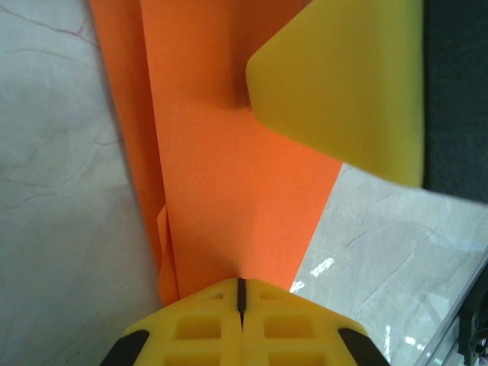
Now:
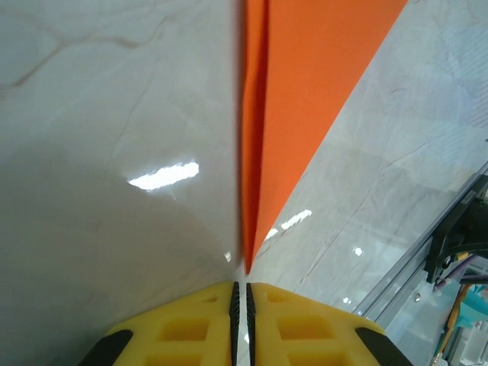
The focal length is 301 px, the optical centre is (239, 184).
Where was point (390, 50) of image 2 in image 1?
[332, 219]
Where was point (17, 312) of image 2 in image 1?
out of view
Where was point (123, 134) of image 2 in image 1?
out of view
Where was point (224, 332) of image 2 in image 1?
on the gripper
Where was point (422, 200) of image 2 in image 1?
[428, 297]
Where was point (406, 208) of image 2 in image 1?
[405, 317]
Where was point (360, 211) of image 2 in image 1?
hidden
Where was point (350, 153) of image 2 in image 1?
hidden
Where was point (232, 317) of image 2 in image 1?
on the gripper
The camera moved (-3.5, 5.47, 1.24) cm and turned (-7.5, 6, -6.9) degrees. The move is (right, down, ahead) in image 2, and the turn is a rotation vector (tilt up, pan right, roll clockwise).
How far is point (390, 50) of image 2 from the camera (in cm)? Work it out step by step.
Same point in image 1: (332, 219)
Lens distortion: small
Without the rotation = (332, 219) rotated by (7.5, -6, 6.9) degrees = (295, 188)
Disparity in y = 188 - 50 = 138 px
Pixels from centre = 188 - 184 = 4 px
Depth = (focal length × move down - pixels from centre × move ahead) / disparity = (301 × 5.47 - 4 × 1.24) / 138 = (1646.47 - 4.96) / 138 = 1641.51 / 138 = 11.9 cm
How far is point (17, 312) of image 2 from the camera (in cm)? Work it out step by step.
Same point in image 1: out of view, so can't triangulate
Estimated depth ≈ 5.2 cm
